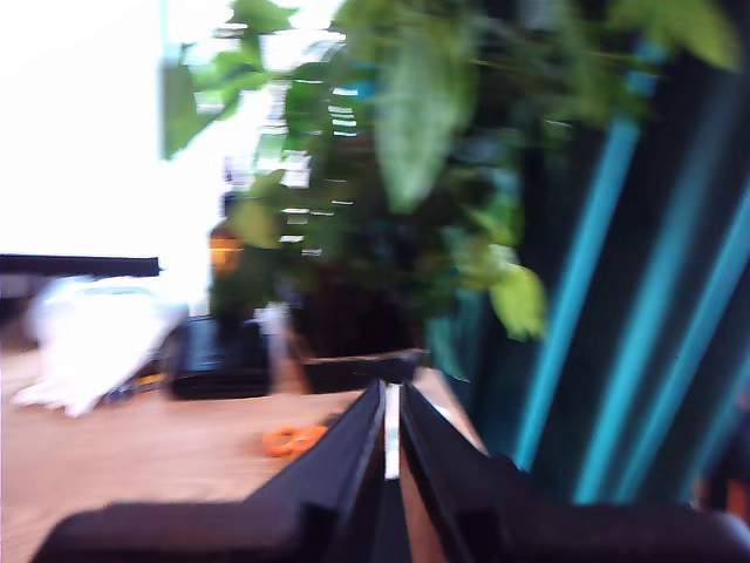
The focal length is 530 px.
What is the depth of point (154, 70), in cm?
40.2
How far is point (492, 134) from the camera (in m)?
0.440
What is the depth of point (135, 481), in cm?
40.0
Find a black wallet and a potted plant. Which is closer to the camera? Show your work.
Black wallet: at (217, 360), depth ≈ 50.0 cm
Potted plant: at (417, 116), depth ≈ 25.5 cm
Depths: 25.5 < 50.0
Answer: potted plant
